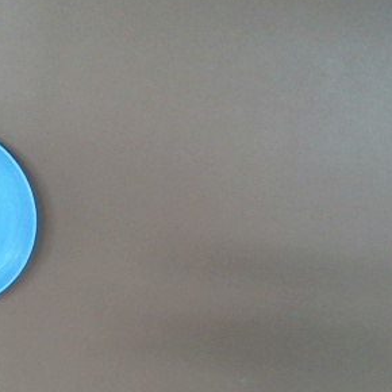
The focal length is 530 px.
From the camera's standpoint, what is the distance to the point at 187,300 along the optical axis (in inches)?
23.18

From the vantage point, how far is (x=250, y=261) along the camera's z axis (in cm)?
59.7

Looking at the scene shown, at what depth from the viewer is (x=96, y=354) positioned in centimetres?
57.7

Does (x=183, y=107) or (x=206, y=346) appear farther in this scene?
(x=206, y=346)

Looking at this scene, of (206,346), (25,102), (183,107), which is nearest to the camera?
(25,102)

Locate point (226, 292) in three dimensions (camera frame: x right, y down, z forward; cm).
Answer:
(3.3, 10.9, 59.6)

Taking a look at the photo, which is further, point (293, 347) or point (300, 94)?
point (293, 347)

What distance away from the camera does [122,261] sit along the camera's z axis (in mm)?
568

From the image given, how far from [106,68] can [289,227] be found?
263 millimetres

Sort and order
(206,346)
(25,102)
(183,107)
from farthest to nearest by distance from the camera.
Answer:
(206,346), (183,107), (25,102)

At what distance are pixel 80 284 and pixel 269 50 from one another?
31.6cm

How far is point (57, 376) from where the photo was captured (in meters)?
0.57

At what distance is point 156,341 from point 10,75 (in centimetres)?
33.0

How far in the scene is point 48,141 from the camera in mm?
536

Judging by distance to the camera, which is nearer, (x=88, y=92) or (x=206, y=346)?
(x=88, y=92)

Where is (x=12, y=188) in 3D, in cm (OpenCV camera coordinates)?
(-18.9, -0.9, 52.2)

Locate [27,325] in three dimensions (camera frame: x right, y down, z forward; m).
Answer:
(-0.187, 0.144, 0.557)

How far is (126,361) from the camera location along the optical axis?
58.5 cm

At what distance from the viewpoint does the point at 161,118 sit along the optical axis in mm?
557

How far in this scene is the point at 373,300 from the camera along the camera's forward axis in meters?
0.63

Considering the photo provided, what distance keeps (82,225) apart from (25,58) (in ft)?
0.59

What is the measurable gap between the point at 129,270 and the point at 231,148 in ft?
0.56

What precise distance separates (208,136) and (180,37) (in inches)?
4.14
